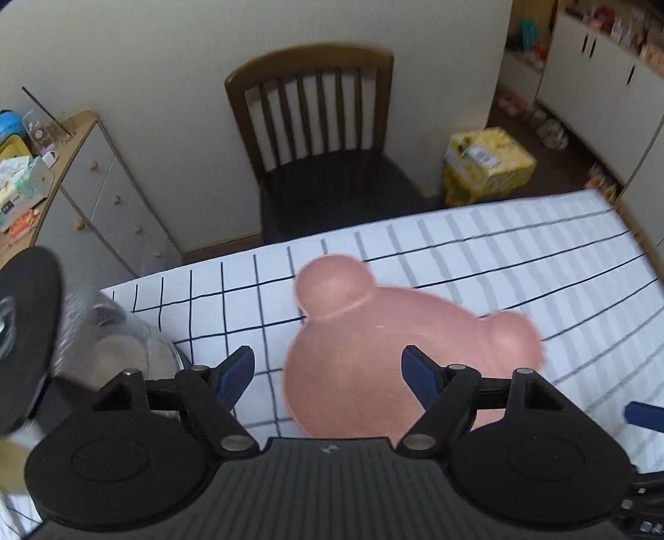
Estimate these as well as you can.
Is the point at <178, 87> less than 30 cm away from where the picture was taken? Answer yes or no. no
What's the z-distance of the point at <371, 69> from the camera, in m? 0.717 m
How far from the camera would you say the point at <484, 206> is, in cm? 35.2 cm
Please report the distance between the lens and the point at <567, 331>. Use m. 0.260 m
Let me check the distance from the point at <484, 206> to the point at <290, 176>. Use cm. 63.2 cm
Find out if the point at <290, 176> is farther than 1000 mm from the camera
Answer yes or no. no
